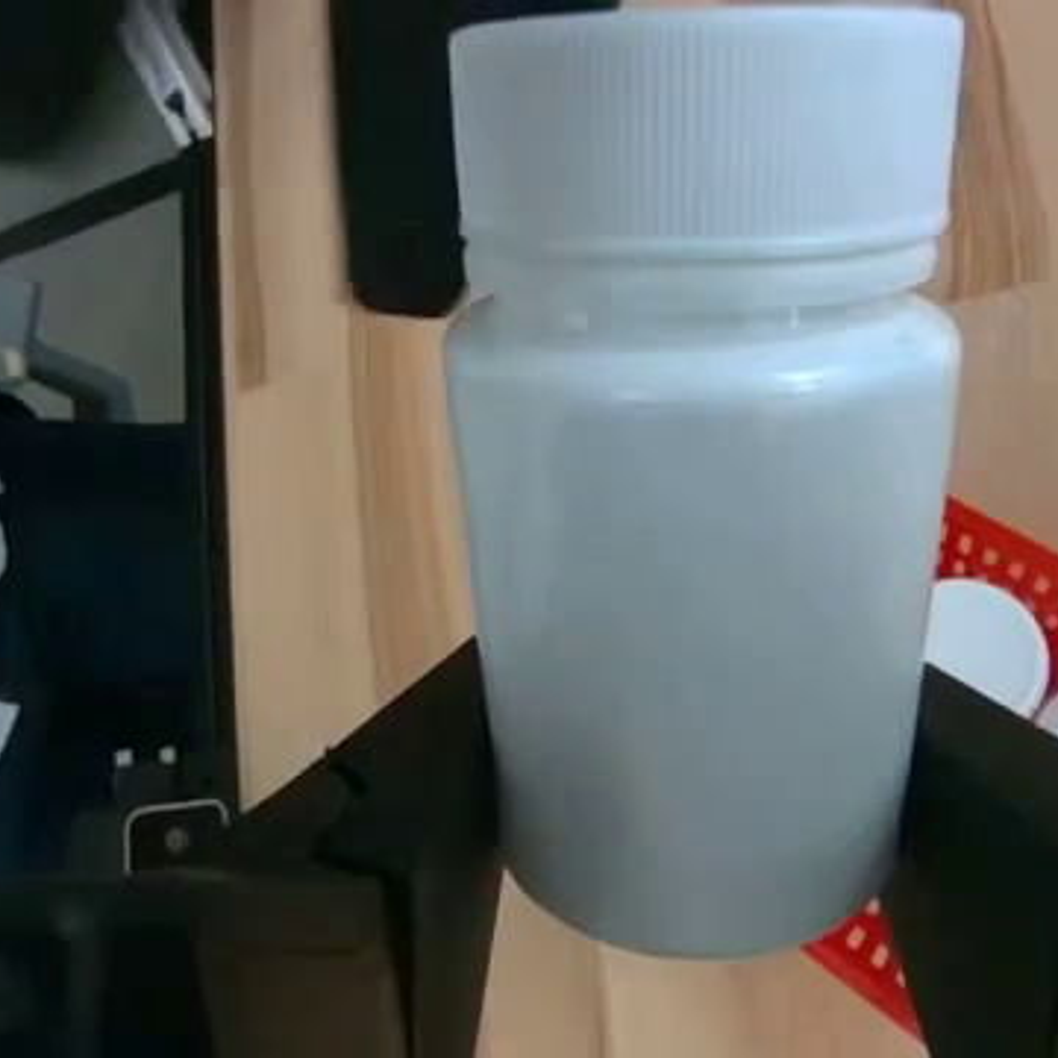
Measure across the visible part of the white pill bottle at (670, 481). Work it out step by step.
Actual size: about 3.5 cm
Endpoints: (461, 480), (943, 484)
Apparent size = sqrt((943 - 461)^2 + (484 - 480)^2) = 482 px
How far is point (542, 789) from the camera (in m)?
0.076
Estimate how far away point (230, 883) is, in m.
0.041
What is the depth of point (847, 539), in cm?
6.4
